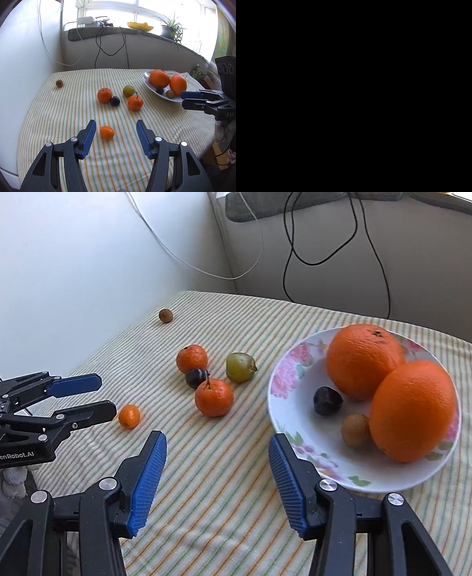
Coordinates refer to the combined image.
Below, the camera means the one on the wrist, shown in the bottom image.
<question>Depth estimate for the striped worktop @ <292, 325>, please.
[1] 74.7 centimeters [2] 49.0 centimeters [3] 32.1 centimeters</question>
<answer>[3]</answer>
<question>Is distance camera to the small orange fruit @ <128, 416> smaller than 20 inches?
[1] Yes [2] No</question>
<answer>[1]</answer>
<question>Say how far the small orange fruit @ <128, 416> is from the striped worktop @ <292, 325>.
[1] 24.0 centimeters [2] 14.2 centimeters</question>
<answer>[1]</answer>
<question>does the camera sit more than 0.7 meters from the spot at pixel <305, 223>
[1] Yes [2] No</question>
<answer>[2]</answer>
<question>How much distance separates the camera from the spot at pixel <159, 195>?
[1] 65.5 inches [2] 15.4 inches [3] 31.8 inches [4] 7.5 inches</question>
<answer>[2]</answer>
